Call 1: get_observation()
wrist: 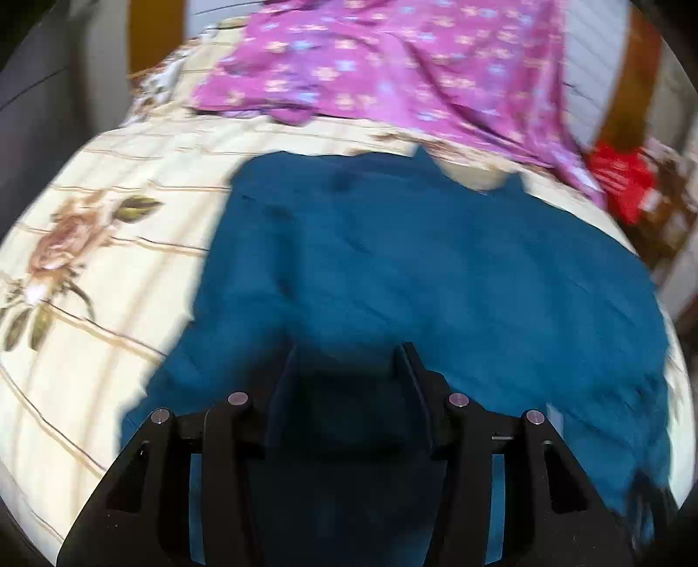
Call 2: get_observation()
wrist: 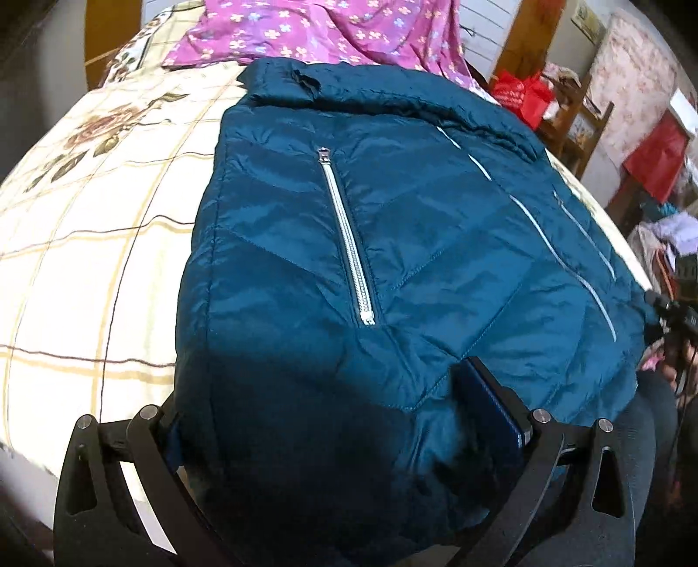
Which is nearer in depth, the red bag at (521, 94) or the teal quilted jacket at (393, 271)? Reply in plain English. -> The teal quilted jacket is nearer the lens.
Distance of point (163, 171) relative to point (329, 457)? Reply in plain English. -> 9.8 in
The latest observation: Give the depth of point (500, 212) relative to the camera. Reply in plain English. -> Roughly 7.5 in.
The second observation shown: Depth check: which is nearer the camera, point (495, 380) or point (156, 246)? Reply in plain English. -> Point (495, 380) sits closer.
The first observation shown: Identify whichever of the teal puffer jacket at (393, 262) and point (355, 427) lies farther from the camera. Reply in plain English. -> The teal puffer jacket at (393, 262) lies farther out.
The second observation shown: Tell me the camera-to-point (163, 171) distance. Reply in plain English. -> Estimated at 7.3 in.
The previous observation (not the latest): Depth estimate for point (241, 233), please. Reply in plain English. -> About 6.0 in.
